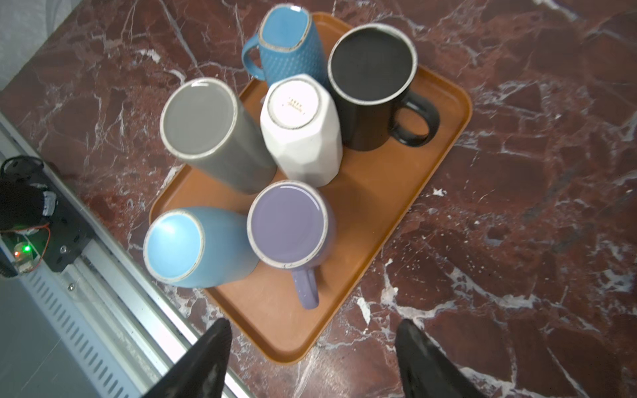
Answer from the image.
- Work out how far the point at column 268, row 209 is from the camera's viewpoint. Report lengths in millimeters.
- 204 mm
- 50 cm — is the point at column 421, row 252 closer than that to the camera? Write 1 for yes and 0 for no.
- 1
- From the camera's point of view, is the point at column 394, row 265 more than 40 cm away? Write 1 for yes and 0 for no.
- 0
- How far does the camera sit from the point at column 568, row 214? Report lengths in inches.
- 9.8 in
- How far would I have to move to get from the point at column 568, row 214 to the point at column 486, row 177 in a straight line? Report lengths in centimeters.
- 8.8 cm
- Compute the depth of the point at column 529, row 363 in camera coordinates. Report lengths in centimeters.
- 22.9 cm
